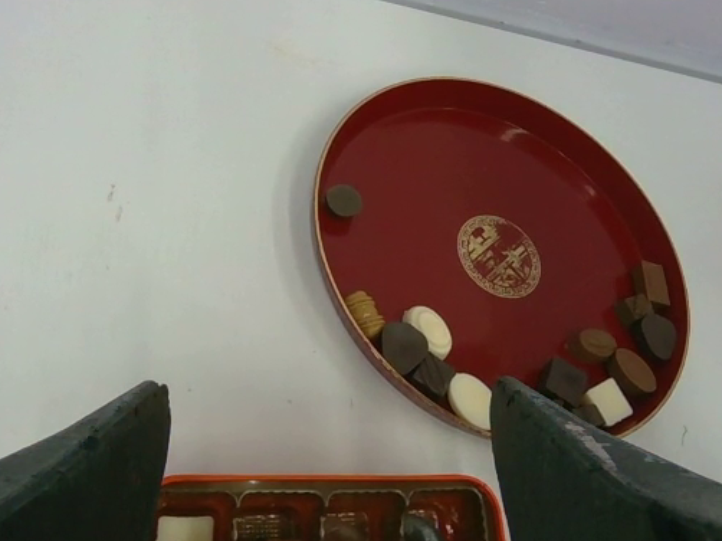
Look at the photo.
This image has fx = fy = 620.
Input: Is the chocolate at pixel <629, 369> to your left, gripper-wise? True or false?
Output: false
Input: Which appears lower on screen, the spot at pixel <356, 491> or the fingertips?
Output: the spot at pixel <356, 491>
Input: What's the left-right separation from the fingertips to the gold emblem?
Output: right by 4.9 in
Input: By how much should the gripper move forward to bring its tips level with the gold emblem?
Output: 9.7 in
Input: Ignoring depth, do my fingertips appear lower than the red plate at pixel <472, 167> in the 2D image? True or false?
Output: true
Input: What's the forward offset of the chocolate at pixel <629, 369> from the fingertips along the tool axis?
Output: 6.4 in
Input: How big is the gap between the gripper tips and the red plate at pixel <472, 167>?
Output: 15.1 in
